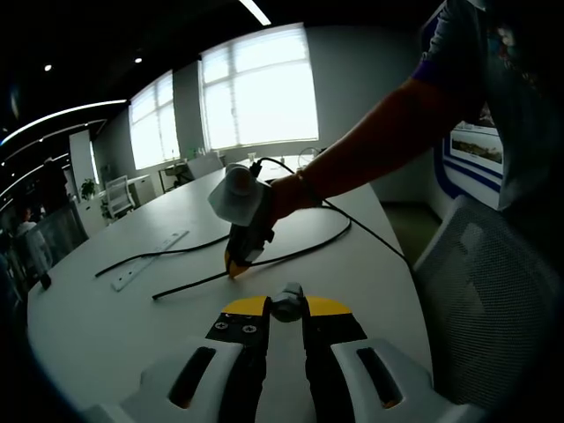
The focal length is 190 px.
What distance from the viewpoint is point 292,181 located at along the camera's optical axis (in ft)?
0.85

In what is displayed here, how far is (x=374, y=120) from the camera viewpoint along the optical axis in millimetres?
199

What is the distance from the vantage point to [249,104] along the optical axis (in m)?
2.30

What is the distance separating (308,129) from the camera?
223.0cm

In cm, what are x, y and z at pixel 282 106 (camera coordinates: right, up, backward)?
(-3.4, 143.0, -218.9)

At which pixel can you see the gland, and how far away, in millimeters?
[286, 300], 115 millimeters

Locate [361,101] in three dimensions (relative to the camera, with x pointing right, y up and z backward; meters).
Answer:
(0.923, 1.347, -1.814)

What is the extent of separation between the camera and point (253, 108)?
7.590 ft

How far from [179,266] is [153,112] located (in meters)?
4.23

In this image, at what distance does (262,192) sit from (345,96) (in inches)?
89.12

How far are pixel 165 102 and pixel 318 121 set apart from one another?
3056 millimetres

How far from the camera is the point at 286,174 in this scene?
3.600 ft

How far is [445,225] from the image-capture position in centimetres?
22.5

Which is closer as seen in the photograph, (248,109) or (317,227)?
(317,227)

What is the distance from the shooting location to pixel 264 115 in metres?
2.32

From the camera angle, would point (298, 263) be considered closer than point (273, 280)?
No

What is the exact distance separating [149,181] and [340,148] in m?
3.76

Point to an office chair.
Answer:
(493, 299)
